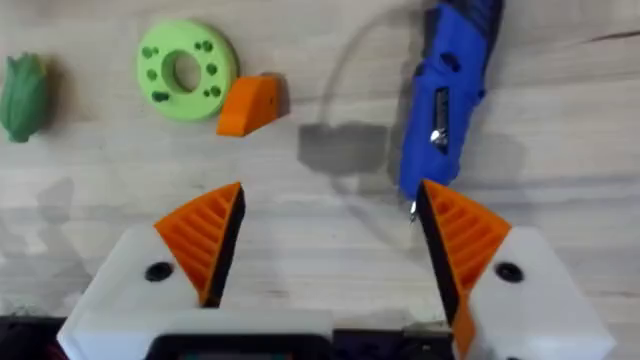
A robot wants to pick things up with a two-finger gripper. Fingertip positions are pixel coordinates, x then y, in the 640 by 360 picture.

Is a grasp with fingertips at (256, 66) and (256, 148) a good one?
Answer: Yes

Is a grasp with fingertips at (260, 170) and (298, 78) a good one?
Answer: No

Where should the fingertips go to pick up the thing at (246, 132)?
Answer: [[208, 109], [285, 109]]

